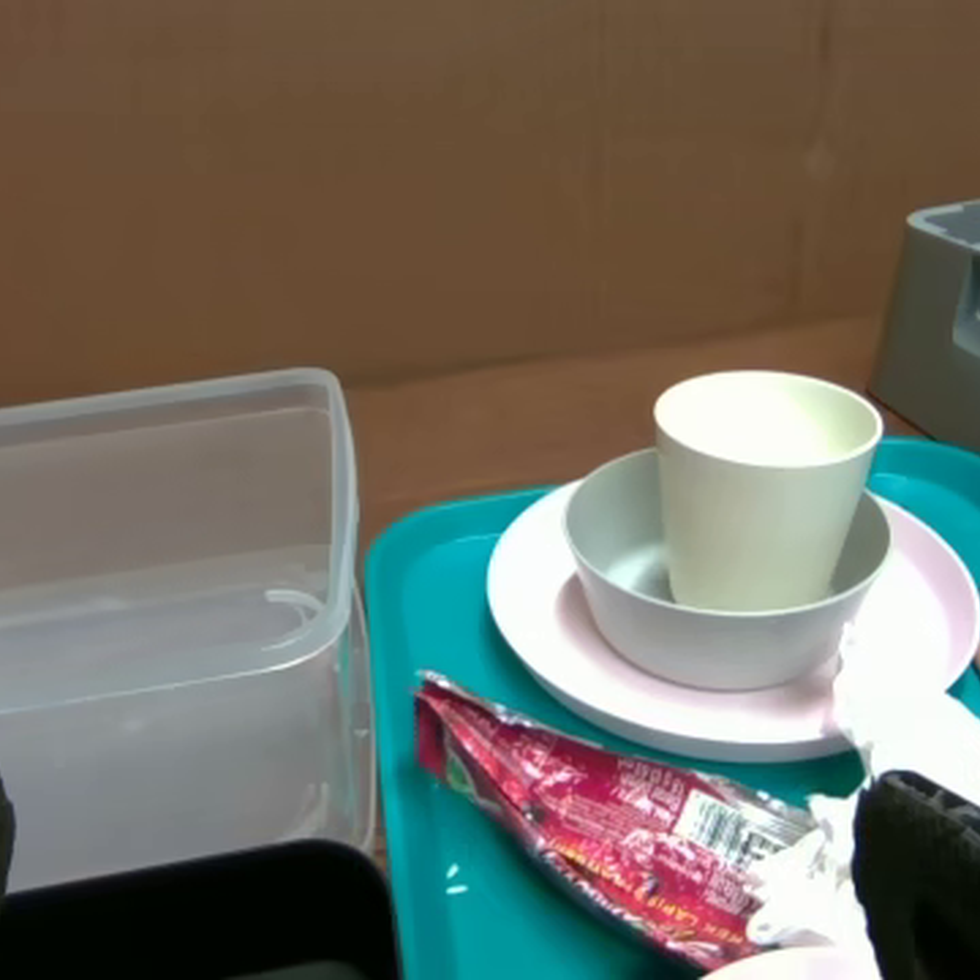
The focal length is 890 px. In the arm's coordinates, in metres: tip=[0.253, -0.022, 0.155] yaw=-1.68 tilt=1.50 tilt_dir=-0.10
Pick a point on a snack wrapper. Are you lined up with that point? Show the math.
Snack wrapper: at (613, 807)
Where the gripper would land, going straight down: below the picture
Offset right in the picture ≈ 0.041 m
Offset up in the picture ≈ 0.118 m
Picture right, in the arm's axes = (cos(yaw), sin(yaw)) = (cos(-1.68), sin(-1.68)) = (-0.109, -0.994)
Picture up, in the arm's axes = (-sin(yaw), cos(yaw)) = (0.994, -0.109)
Move = offset right × picture right + offset up × picture up = 0.041 × (-0.109, -0.994) + 0.118 × (0.994, -0.109) = (0.113, -0.054) m
New position = tip + move = (0.253, -0.022) + (0.113, -0.054) = (0.366, -0.076) m
Length of the move = √(0.113² + (-0.054)²) = 0.125 m
Lined up (within 0.02 m)? 0.125 ≥ 0.02, so no
